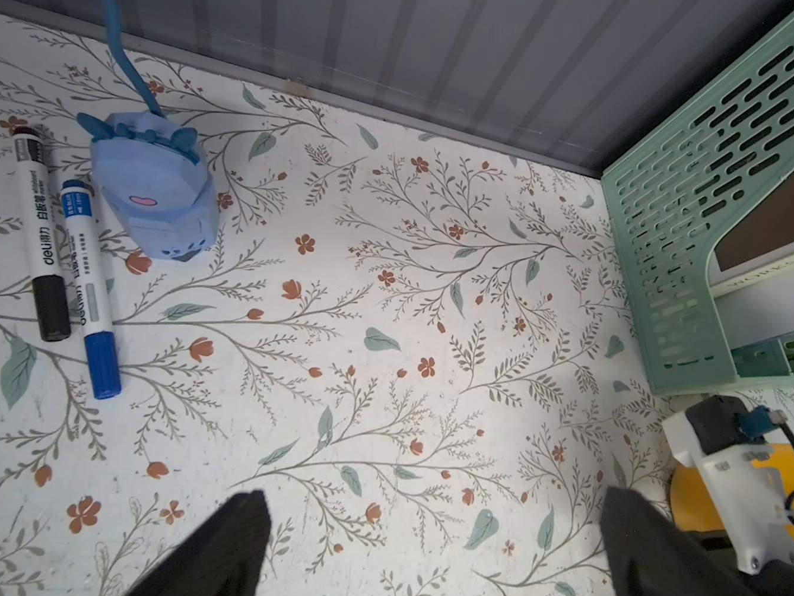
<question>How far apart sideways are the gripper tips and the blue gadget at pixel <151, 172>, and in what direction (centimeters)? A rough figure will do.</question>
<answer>15 left</answer>
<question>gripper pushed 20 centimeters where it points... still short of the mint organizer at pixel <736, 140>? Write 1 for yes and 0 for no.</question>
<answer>1</answer>
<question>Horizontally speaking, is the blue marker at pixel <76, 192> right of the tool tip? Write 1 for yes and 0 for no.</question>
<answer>0</answer>
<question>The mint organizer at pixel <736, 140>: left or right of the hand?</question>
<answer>right</answer>
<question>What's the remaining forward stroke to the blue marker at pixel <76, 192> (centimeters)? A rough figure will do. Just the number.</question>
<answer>20</answer>
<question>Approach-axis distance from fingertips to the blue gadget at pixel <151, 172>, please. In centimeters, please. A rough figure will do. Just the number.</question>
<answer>16</answer>
